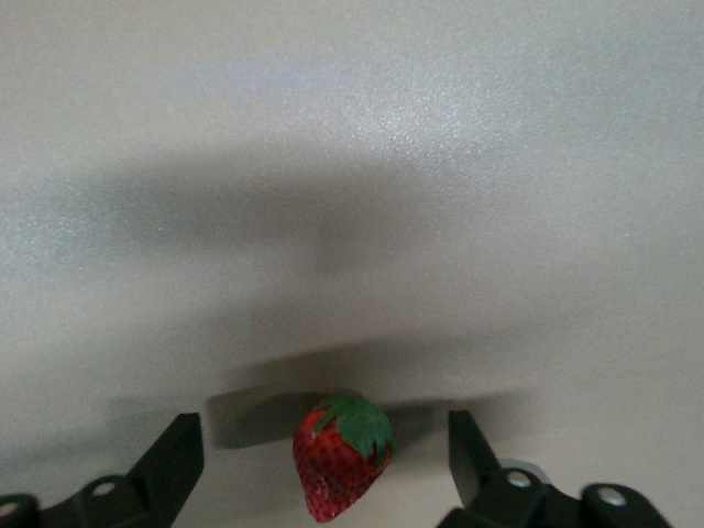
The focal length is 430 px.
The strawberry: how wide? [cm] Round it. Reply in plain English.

About 3 cm.

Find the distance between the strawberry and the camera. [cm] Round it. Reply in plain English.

The depth is 13 cm.

